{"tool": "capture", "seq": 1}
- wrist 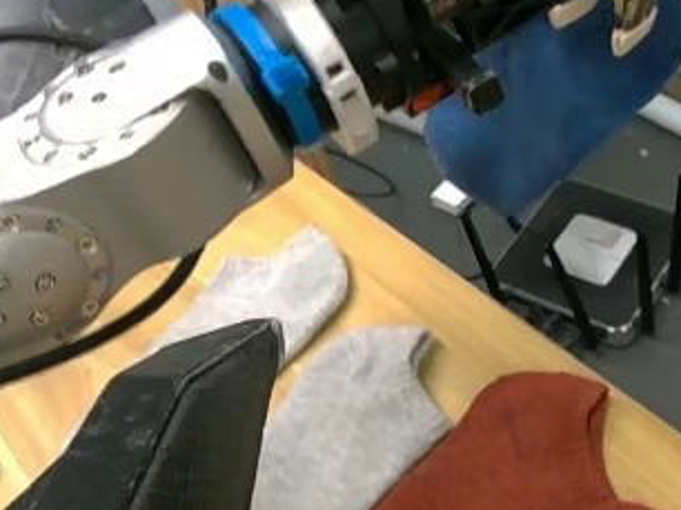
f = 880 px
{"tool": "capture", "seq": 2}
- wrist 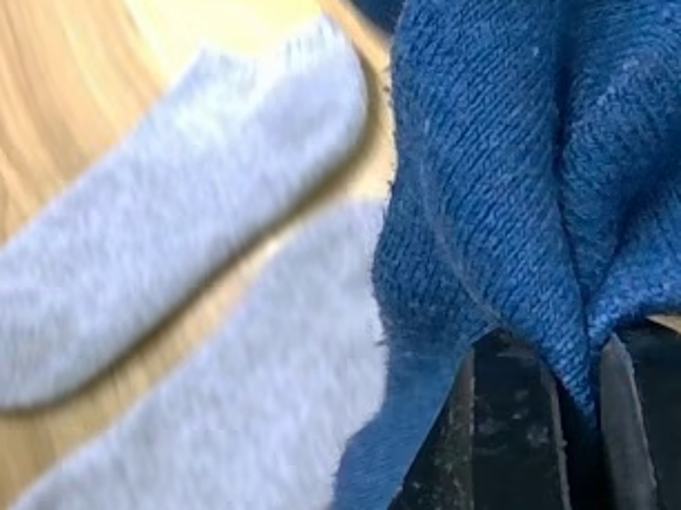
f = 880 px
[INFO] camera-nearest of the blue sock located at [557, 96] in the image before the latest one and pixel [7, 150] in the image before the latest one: pixel [7, 150] in the image before the latest one
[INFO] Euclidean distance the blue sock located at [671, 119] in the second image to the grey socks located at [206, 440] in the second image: 0.219 m
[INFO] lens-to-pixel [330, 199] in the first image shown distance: 0.556 m
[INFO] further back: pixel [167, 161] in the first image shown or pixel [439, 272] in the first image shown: pixel [439, 272] in the first image shown
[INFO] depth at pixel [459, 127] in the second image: 0.094 m
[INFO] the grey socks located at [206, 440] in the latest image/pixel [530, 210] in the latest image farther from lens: the grey socks located at [206, 440] in the latest image
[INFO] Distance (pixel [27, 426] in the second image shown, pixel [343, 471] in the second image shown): 0.205 m
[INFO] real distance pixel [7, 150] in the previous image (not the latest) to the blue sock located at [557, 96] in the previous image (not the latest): 0.191 m
